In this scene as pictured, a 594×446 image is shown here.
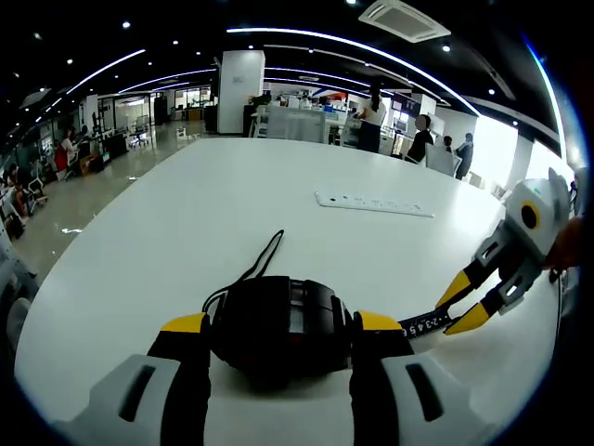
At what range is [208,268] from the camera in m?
0.204

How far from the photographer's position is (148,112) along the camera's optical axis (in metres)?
3.884

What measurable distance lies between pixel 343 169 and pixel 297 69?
20.576 feet

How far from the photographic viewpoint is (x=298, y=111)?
52.72 inches

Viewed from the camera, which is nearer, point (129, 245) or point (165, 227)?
point (129, 245)

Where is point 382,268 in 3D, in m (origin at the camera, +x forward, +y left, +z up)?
(0.232, -0.123, -0.055)

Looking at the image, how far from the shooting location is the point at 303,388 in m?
0.113

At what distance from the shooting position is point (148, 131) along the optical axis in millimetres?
3897

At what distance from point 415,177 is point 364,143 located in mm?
2225

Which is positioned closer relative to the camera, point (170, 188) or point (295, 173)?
point (170, 188)

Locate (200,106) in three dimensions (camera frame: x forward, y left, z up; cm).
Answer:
(479.9, 277.4, 371.0)

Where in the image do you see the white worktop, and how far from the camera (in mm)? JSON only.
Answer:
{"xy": [185, 223], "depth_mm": 266}

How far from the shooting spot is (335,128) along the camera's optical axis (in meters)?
3.159

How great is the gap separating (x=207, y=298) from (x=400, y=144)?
3940 mm

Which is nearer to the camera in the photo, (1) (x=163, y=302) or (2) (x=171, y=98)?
(1) (x=163, y=302)

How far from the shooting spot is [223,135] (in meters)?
4.554

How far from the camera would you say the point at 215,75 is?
4.189 meters

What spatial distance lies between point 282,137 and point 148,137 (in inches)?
181.30

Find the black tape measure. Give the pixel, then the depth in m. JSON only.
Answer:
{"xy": [278, 311], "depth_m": 0.087}

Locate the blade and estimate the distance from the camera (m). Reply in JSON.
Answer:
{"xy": [421, 324], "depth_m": 0.134}
